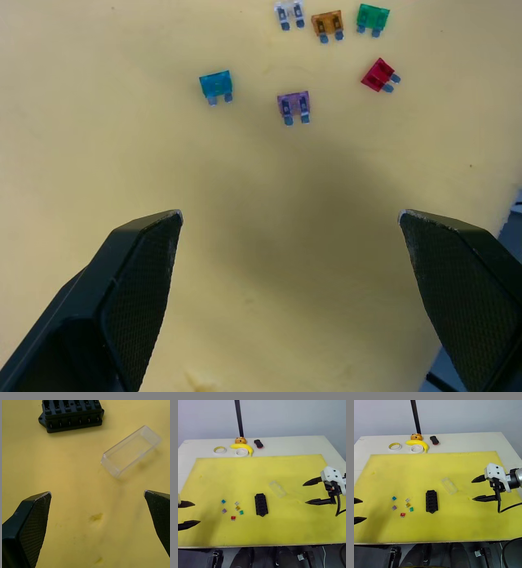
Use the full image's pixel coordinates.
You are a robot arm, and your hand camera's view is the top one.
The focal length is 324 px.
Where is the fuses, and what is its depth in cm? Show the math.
Location: (294, 105)
Endpoints: (280, 109), (309, 107)
Size in pixels = √((309 - 280)² + (109 - 107)²) = 29 px
Actual size ≈ 1.7 cm
Distance = focal length · actual size / size in pixels = 324 · 1.7 / 29 = 19.0 cm
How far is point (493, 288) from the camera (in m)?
0.062
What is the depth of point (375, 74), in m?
0.190
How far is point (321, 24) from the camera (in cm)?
20.0
